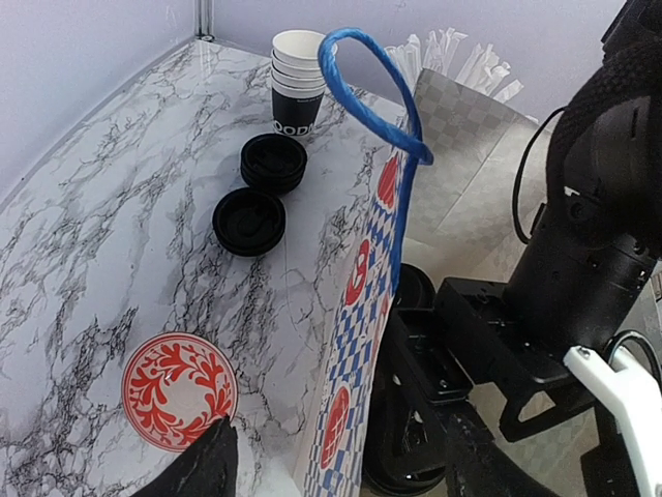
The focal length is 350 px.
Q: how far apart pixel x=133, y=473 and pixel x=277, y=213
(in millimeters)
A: around 349 millimetres
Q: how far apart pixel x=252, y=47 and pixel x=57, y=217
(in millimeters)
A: around 589 millimetres
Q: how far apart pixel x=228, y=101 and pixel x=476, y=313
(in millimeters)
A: around 579 millimetres
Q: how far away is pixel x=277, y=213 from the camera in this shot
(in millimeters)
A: around 426 millimetres
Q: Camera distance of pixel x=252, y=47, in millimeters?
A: around 721 millimetres
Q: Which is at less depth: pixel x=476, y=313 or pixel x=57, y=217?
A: pixel x=476, y=313
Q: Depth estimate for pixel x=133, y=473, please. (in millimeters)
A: around 276 millimetres
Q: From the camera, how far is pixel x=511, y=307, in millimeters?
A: around 137 millimetres
